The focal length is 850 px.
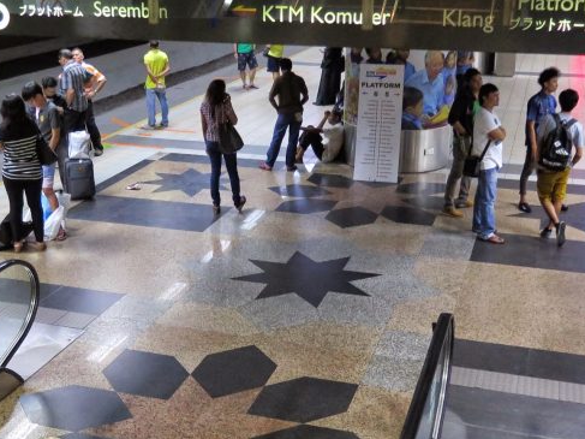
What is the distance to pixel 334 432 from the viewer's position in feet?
19.1

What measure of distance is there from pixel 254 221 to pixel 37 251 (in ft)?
8.19

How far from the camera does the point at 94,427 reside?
5.90 metres

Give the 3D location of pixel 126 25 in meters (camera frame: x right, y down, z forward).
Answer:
(-1.16, -1.35, 5.92)

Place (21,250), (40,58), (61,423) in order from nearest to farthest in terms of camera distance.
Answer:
(61,423), (21,250), (40,58)

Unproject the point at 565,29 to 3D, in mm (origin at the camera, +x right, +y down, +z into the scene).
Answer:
(1623, -1131, 5204)

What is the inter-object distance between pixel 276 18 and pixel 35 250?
183 inches

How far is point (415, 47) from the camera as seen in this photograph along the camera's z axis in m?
5.51

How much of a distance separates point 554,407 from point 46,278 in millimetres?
4911

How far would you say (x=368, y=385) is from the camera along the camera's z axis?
6.43 metres

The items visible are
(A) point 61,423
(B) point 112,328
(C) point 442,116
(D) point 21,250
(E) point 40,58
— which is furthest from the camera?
(E) point 40,58

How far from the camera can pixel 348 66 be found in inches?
475

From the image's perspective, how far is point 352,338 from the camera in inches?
282

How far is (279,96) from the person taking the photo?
37.6ft

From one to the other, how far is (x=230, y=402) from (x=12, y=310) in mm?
1939

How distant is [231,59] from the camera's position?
77.9 ft

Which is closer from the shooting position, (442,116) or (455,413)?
(455,413)

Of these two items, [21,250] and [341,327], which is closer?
[341,327]

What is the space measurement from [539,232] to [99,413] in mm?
5549

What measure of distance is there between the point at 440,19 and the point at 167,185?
667 centimetres

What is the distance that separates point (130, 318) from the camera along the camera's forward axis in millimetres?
7533

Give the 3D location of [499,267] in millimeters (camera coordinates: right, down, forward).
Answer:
(2062, 483, 8652)

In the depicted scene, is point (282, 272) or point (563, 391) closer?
point (563, 391)
